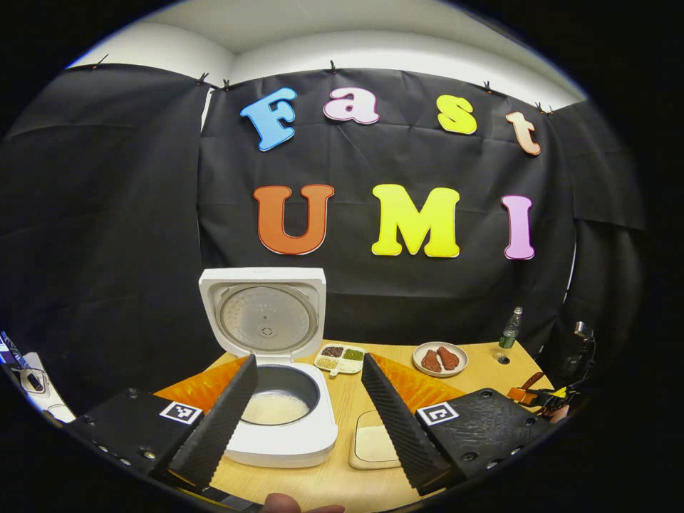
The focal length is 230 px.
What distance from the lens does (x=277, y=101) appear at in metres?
0.731

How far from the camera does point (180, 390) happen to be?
72 millimetres

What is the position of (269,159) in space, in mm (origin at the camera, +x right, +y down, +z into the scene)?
(-277, -440, 790)

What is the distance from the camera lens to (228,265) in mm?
828

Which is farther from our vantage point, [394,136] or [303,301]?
[394,136]

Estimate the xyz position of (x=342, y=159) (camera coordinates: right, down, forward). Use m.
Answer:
(0.008, -0.408, 0.778)

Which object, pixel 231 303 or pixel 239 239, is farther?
pixel 239 239

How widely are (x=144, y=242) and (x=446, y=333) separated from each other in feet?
3.930

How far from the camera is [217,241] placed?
2.629ft

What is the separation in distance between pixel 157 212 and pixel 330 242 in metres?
0.663

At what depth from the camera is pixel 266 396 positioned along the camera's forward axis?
40.5cm

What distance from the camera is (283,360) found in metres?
0.436

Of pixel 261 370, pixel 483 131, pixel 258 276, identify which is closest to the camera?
pixel 258 276

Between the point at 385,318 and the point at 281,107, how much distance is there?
3.470 feet

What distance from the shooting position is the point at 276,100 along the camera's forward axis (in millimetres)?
727

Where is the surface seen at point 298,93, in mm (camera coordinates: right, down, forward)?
(-160, -795, 721)

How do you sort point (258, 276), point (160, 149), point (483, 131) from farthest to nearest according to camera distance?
point (483, 131)
point (160, 149)
point (258, 276)

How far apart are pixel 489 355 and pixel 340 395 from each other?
541 millimetres

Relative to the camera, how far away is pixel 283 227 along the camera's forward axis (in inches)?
32.45

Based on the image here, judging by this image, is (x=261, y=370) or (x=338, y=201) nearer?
(x=261, y=370)

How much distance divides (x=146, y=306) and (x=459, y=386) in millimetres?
1054

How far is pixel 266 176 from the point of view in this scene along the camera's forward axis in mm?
802

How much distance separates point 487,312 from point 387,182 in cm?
69.6
